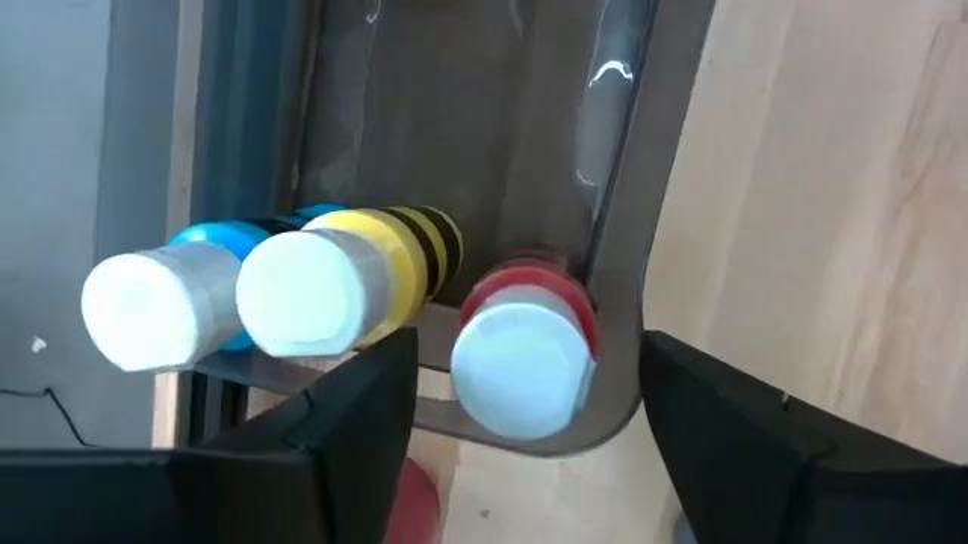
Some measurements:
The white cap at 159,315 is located 8.3 cm from the end effector's fingertips.
